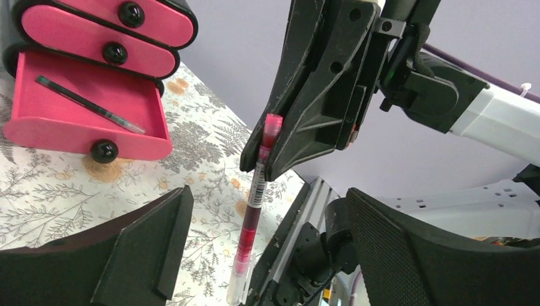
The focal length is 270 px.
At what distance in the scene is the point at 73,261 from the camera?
0.061 m

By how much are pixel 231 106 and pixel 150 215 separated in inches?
25.84

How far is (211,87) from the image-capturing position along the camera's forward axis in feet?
2.437

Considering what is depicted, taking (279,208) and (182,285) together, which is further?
(279,208)

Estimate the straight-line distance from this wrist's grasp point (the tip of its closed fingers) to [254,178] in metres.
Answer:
0.019

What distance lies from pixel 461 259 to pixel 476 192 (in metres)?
0.377

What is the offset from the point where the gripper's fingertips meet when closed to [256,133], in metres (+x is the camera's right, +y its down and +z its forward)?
(-0.006, -0.032, 0.013)

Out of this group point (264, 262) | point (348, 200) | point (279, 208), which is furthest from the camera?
point (279, 208)

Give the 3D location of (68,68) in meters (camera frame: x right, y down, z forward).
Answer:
(-0.295, -0.127, 0.394)

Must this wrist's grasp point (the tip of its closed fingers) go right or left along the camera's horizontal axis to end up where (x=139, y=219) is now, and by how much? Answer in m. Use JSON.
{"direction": "left", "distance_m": 0.044}

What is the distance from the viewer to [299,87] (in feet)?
0.572

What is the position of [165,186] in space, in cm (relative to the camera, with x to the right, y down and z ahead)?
(-15.0, 4.3, 38.8)

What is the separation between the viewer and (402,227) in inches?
3.45

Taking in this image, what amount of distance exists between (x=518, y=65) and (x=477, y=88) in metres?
0.398

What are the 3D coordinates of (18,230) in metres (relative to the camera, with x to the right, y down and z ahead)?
(-0.231, 0.068, 0.247)

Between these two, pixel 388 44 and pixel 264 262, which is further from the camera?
pixel 264 262

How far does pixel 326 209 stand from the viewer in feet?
1.386

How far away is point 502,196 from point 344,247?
8.16 inches

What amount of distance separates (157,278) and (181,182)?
0.323m

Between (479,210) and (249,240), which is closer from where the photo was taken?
(249,240)

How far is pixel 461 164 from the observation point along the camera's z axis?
0.616 metres

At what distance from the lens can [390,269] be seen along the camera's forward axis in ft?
0.305

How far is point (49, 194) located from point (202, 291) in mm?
196

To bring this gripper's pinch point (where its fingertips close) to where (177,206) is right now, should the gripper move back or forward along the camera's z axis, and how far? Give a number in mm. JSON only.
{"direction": "back", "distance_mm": 23}

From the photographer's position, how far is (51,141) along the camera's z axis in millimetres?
308

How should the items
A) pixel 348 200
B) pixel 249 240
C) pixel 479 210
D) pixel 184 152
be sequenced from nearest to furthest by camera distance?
1. pixel 348 200
2. pixel 249 240
3. pixel 479 210
4. pixel 184 152

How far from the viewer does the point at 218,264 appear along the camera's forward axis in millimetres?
357
